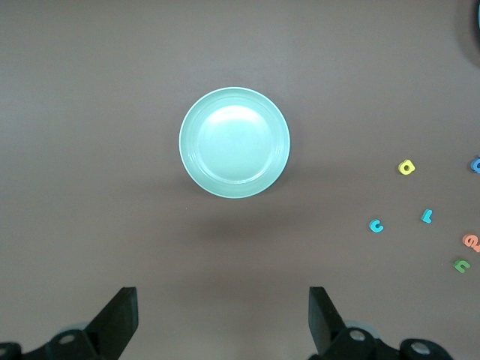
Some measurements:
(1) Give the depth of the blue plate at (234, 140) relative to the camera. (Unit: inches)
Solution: 21.0
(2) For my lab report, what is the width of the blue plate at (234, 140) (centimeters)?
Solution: 19.7
